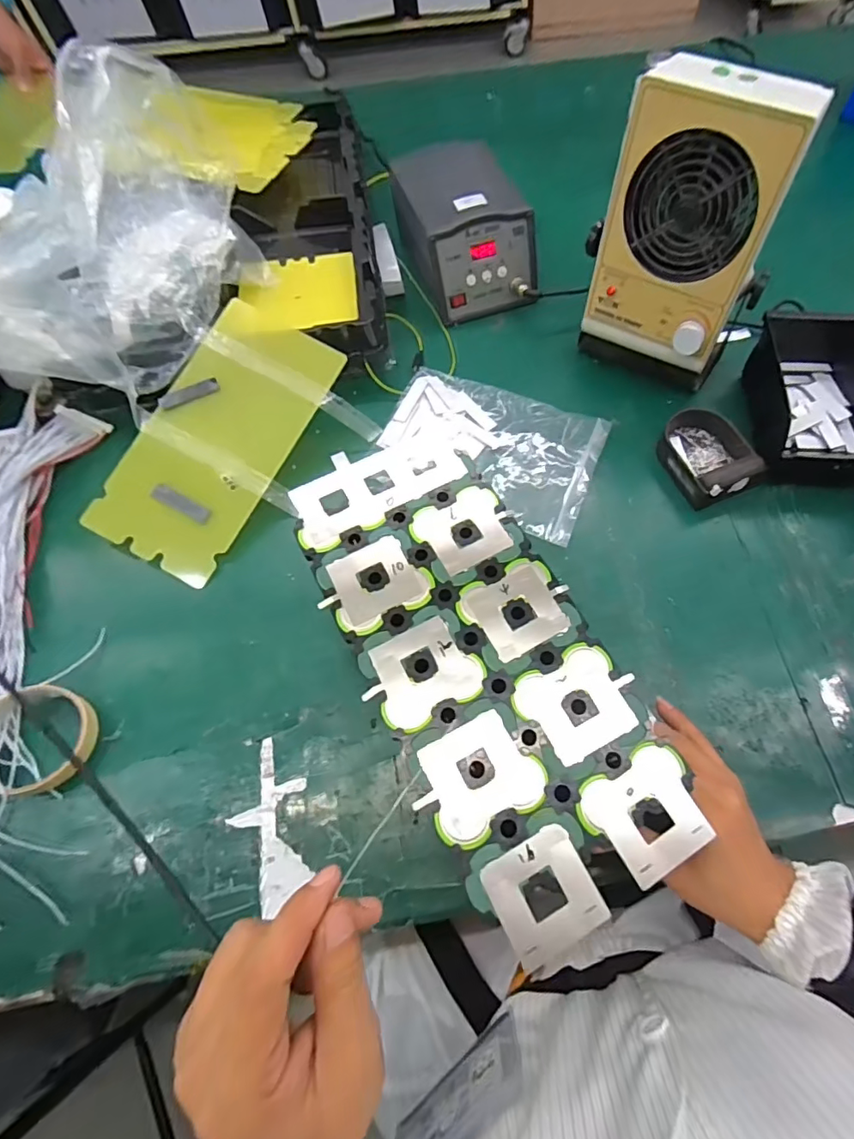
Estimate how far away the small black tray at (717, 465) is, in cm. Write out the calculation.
Endpoints: (677, 413), (733, 495)
Real span ≈ 10.3 cm
Apparent span = sqrt((733 - 677)^2 + (495 - 413)^2) = 99 px
Focal length ≈ 520 px
Depth = focal length * real span / apparent span = 520 * 10.3 / 99 = 54.1 cm
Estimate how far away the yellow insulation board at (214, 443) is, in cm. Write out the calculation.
Endpoints: (295, 331), (141, 559)
Real span ≈ 27.4 cm
Apparent span = sqrt((295 - 141)^2 + (559 - 331)^2) = 275 px
Depth = focal length * real span / apparent span = 520 * 27.4 / 275 = 51.8 cm
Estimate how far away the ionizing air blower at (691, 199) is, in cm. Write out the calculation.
Endpoints: (743, 64), (642, 364)
Real span ≈ 30.8 cm
Apparent span = sqrt((743 - 642)^2 + (364 - 64)^2) = 317 px
Depth = focal length * real span / apparent span = 520 * 30.8 / 317 = 50.5 cm
